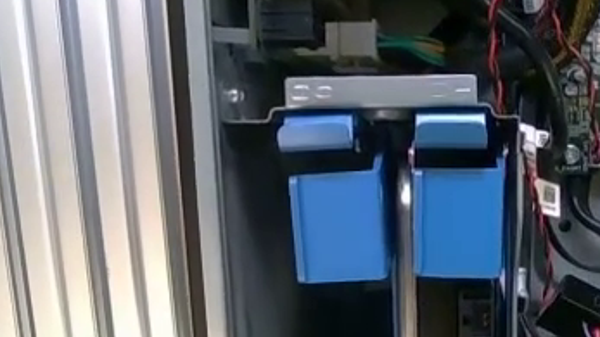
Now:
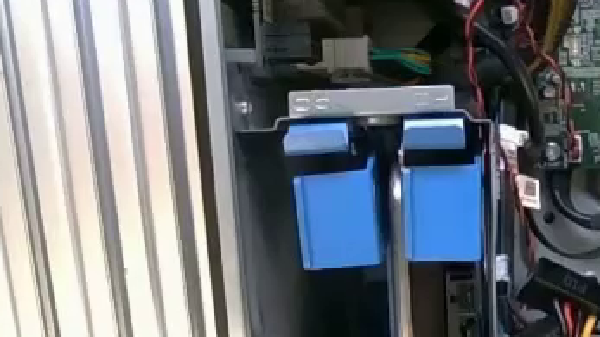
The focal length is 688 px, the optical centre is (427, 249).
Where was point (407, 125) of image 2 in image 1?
[420, 120]
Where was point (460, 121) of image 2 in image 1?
[482, 117]
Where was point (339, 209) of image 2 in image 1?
[341, 214]
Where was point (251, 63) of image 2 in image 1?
[244, 44]
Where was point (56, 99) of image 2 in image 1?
[36, 85]
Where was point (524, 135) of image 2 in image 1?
[545, 136]
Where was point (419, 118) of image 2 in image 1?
[435, 112]
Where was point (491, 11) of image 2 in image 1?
out of view
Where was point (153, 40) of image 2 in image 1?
[142, 24]
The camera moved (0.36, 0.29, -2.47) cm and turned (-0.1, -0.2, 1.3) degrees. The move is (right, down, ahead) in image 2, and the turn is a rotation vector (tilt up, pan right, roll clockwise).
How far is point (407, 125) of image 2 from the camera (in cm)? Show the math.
In image 1: (420, 120)
Lens distortion: small
Without the rotation = (420, 120) rotated by (0.1, 0.2, -1.3) degrees = (419, 119)
Parallax in x = 419 - 407 = 12 px
Pixels from centre = 419 - 427 = -8 px
Depth = (focal length * move right - pixels from centre * move ahead) / parallax = (688 * 0.36 - (-8) * (-2.47)) / 12 = (247.68 - 19.76) / 12 = 227.92 / 12 = 19.0 cm
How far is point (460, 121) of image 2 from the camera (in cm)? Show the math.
In image 1: (482, 117)
Lens distortion: small
Without the rotation = (482, 117) rotated by (0.1, 0.2, -1.3) degrees = (481, 114)
Parallax in x = 481 - 460 = 21 px
Pixels from centre = 481 - 427 = 54 px
Depth = (focal length * move right - pixels from centre * move ahead) / parallax = (688 * 0.36 - 54 * (-2.47)) / 21 = (247.68 - (-133.38)) / 21 = 381.06 / 21 = 18.1 cm
